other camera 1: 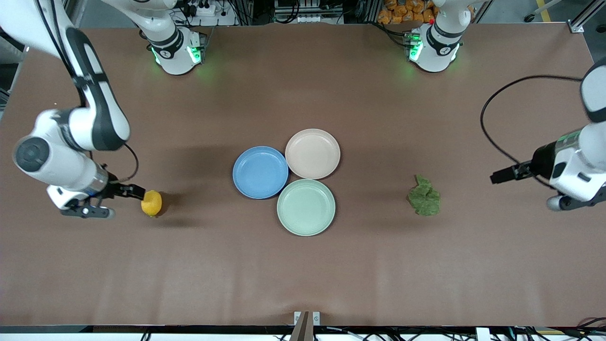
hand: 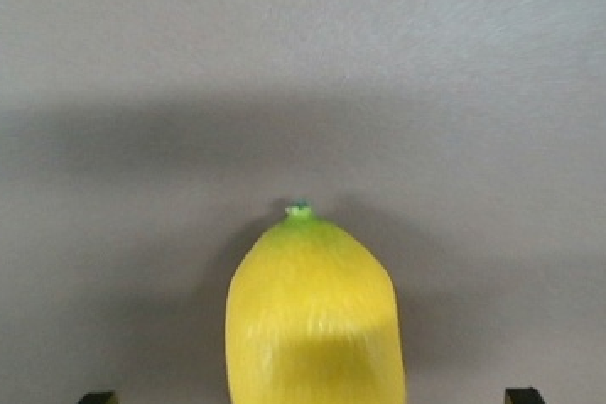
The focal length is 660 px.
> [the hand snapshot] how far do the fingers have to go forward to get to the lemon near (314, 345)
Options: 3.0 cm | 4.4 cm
3.0 cm
